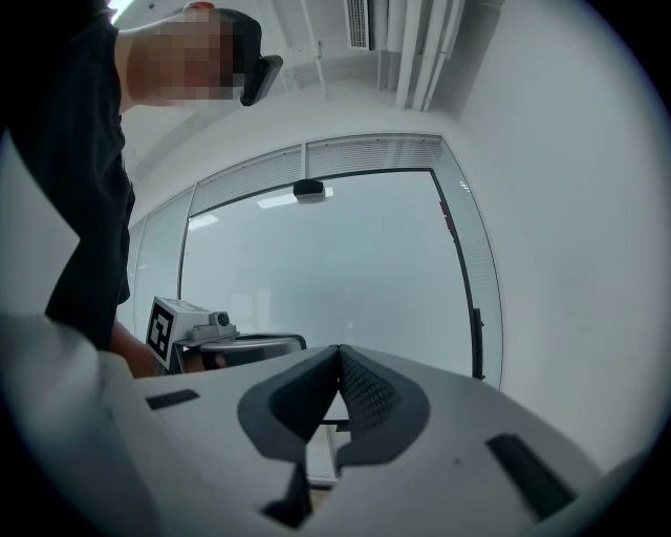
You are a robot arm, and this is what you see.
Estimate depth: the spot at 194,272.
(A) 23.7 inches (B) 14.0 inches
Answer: A
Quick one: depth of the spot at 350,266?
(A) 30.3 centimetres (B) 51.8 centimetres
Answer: B
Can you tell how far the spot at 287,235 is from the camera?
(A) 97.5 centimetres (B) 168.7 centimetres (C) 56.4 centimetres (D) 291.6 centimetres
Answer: C
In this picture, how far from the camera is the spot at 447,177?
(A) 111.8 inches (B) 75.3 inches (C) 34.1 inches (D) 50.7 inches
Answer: C
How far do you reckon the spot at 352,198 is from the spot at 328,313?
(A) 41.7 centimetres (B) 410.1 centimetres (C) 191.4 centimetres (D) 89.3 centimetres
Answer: A
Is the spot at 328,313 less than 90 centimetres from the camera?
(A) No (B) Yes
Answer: B
